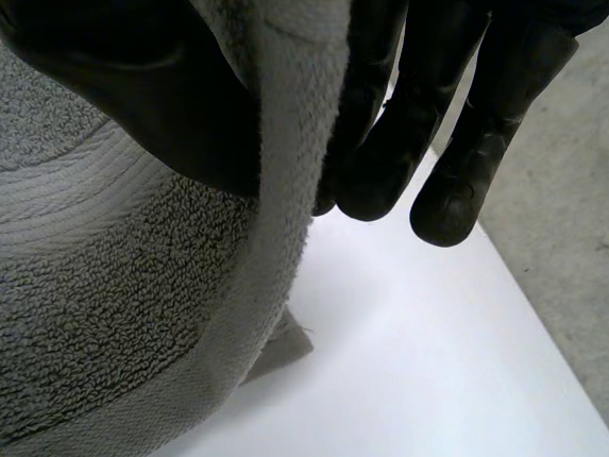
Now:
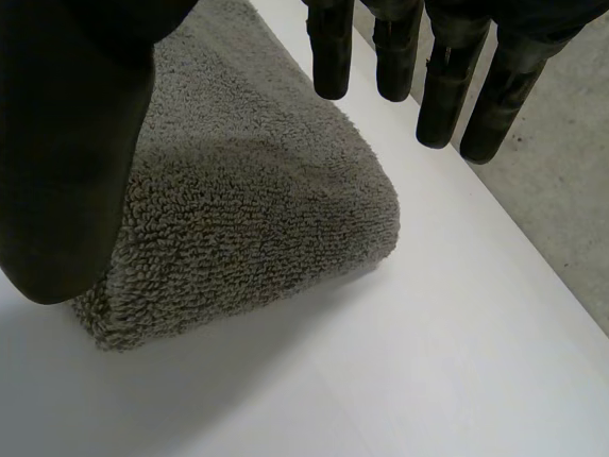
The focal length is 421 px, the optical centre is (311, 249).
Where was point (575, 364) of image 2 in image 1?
[491, 375]
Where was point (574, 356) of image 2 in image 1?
[493, 367]
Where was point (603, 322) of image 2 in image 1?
[559, 339]
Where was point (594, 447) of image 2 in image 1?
out of view
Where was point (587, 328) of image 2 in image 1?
[534, 342]
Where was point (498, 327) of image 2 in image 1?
[376, 315]
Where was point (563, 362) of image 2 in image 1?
[471, 370]
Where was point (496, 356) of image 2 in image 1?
[352, 345]
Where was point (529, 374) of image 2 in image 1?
[401, 374]
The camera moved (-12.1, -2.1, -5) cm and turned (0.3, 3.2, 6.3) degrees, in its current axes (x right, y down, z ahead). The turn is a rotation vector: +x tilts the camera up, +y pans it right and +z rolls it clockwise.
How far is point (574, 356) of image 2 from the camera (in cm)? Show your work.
Match in image 1: (493, 367)
Lens distortion: small
Without the rotation = (493, 367) rotated by (-0.3, -3.2, -6.3) degrees = (478, 348)
Parallax in x = 478 - 574 = -96 px
Pixels from centre = 478 - 311 = 167 px
Depth = (focal length * move right - pixels from centre * move ahead) / parallax = (421 * (-12.1) - 167 * (-5)) / (-96) = (-5094.1 - (-835)) / (-96) = -4259.1 / (-96) = 44.4 cm
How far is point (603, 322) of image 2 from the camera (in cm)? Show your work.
Match in image 1: (559, 339)
Lens distortion: small
Without the rotation = (559, 339) rotated by (-0.3, -3.2, -6.3) degrees = (537, 313)
Parallax in x = 537 - 603 = -66 px
Pixels from centre = 537 - 311 = 226 px
Depth = (focal length * move right - pixels from centre * move ahead) / parallax = (421 * (-12.1) - 226 * (-5)) / (-66) = (-5094.1 - (-1130)) / (-66) = -3964.1 / (-66) = 60.1 cm
